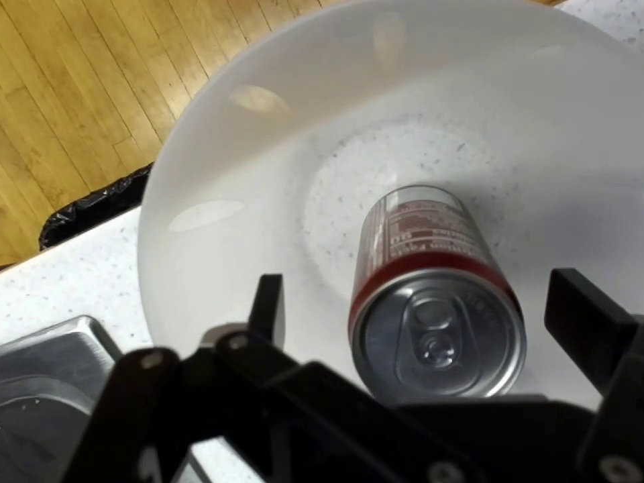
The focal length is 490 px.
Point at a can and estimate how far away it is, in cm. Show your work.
Pixel: (437, 329)
Endpoints: (352, 299), (509, 285)
Size in pixels = √((509 - 352)² + (299 - 285)²) = 158 px
Physical size ≈ 4.9 cm
Distance = focal length × physical size / size in pixels = 490 × 4.9 / 158 = 15.2 cm
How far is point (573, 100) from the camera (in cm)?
17.9
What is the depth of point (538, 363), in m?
0.250
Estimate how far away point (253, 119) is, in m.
0.201
